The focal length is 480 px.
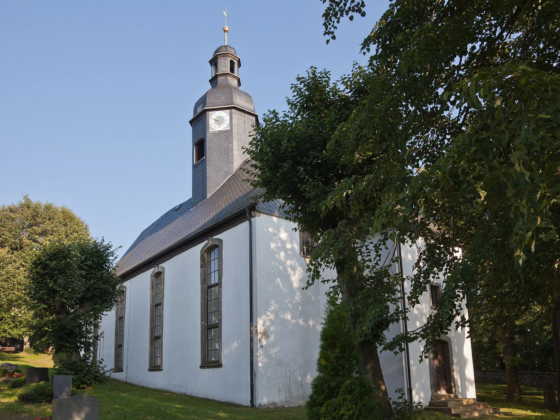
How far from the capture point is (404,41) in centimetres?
679

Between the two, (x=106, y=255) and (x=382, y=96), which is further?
(x=106, y=255)

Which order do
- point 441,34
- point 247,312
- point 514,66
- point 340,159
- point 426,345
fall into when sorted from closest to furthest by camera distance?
point 514,66 → point 441,34 → point 426,345 → point 340,159 → point 247,312

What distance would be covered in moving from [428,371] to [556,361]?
189 inches

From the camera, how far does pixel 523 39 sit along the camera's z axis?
260 inches

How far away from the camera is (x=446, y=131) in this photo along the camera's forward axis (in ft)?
26.0

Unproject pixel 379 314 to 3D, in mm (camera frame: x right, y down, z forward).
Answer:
(1697, 1791, 8172)

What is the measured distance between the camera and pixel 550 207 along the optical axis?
6957 mm

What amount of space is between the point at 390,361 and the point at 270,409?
163 inches

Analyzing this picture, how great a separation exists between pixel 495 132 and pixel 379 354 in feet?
40.0

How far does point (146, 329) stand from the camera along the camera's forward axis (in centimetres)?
2142

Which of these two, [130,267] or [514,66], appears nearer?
[514,66]

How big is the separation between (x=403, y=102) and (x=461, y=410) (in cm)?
1207

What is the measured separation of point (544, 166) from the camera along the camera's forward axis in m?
4.11

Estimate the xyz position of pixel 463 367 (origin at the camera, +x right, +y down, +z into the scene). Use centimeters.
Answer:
(698, 599, 1819)

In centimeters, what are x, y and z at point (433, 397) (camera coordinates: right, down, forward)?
(536, 655, 1667)

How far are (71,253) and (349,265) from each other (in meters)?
11.7

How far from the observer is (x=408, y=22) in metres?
7.51

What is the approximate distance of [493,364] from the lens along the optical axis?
29609mm

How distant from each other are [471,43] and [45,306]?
593 inches

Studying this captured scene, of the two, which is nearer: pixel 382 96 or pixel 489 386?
pixel 382 96

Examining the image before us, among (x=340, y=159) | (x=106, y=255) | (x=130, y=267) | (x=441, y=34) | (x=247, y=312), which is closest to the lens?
(x=441, y=34)

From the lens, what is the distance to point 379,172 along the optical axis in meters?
7.69
